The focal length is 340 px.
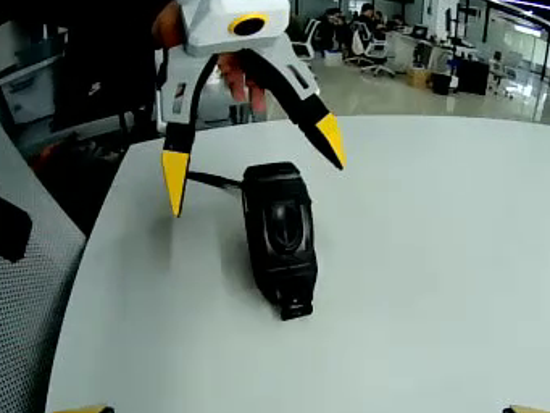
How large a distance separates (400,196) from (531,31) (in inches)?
261.22

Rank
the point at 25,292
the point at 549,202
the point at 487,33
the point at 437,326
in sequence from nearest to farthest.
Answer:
the point at 437,326 → the point at 25,292 → the point at 549,202 → the point at 487,33

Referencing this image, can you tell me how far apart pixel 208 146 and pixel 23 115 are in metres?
1.156

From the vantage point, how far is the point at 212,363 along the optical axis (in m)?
0.206

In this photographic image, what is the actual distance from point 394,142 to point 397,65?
15.052ft

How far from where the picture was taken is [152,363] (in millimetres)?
206

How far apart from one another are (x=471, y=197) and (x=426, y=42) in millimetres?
4668

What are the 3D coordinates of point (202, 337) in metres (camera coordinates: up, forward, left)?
(-0.091, 0.225, 0.052)

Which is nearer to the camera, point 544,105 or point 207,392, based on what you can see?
point 207,392

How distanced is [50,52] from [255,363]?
4.769 feet

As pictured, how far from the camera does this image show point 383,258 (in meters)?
0.287

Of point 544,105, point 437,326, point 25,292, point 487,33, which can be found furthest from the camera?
point 487,33

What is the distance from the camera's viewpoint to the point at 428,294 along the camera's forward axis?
9.74 inches

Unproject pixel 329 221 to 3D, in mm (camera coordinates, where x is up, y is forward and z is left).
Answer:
(-15, 339, -55)

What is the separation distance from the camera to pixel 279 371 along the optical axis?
19.9 centimetres

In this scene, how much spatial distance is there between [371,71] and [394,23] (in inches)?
58.60

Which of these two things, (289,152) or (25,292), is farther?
(289,152)

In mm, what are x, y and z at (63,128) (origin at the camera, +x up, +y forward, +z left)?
(296, 1016, 737)

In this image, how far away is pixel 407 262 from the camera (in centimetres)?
28.2

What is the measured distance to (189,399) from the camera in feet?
0.601

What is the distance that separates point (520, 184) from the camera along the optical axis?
0.410 metres

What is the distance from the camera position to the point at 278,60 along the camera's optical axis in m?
0.266

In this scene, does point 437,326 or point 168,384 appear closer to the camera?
point 168,384
